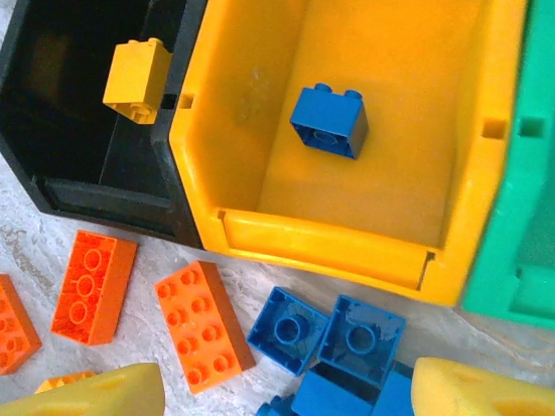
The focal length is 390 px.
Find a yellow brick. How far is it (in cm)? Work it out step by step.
Pixel: (138, 80)
Edges: (127, 117), (146, 42)
Span in the image = sqrt((146 - 127)^2 + (117 - 42)^2) = 77 px
True span ≈ 4.7 cm
Distance from the camera = focal length * true span / span in the image = 390 * 4.7 / 77 = 23.8 cm
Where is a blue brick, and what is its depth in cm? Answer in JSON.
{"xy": [329, 121], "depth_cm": 18.6}
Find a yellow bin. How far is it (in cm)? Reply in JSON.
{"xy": [312, 246], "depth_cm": 17.2}
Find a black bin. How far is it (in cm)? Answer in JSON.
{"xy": [102, 190], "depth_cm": 21.2}
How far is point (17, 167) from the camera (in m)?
0.22
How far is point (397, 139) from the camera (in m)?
0.21
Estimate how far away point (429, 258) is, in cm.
15.1
